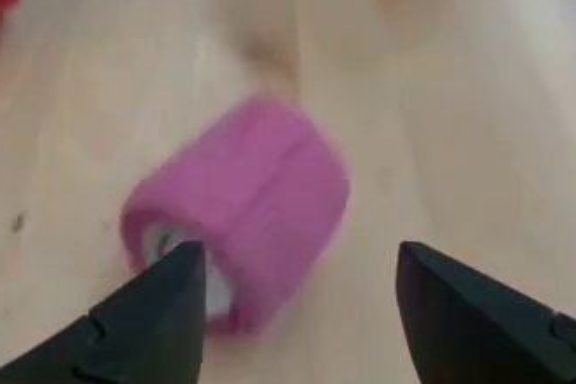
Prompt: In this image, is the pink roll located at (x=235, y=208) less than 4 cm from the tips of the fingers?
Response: yes

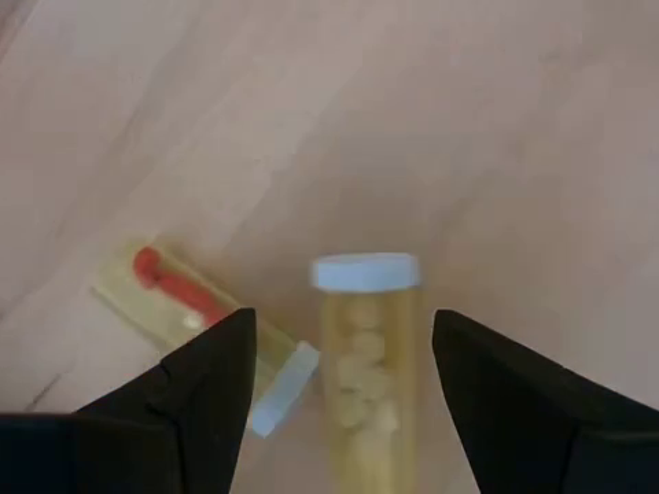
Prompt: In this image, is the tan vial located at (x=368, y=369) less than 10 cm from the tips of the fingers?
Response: yes

